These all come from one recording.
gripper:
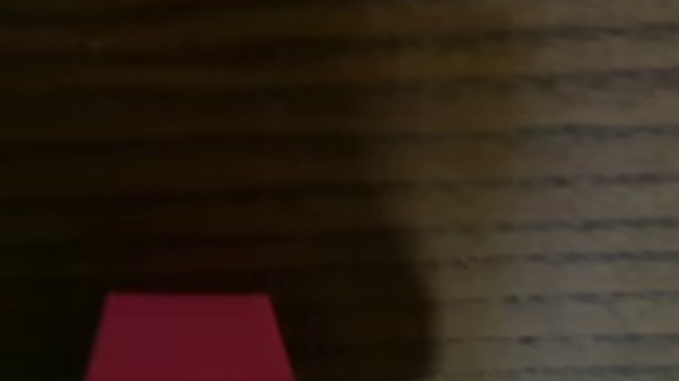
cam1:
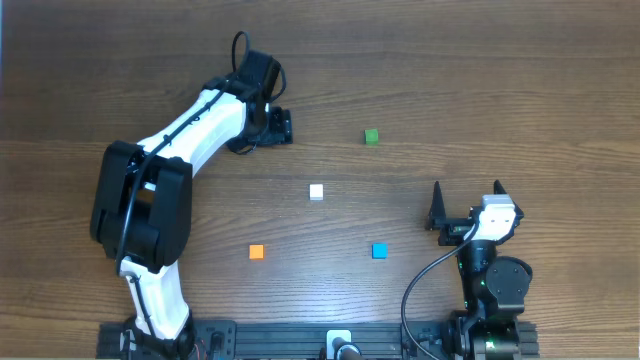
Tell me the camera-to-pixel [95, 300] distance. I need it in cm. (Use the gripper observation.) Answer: About 10.1 cm
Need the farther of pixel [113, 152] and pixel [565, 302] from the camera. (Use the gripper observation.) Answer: Pixel [565, 302]
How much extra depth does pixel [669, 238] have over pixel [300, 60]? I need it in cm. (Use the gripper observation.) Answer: About 2.2 cm
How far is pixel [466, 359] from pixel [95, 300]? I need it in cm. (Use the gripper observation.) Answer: About 6.4 cm
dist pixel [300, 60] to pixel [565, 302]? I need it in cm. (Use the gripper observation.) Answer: About 6.2 cm
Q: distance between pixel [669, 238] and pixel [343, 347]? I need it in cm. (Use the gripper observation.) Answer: About 5.9 cm
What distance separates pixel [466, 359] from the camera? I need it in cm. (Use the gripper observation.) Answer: About 11.9 cm
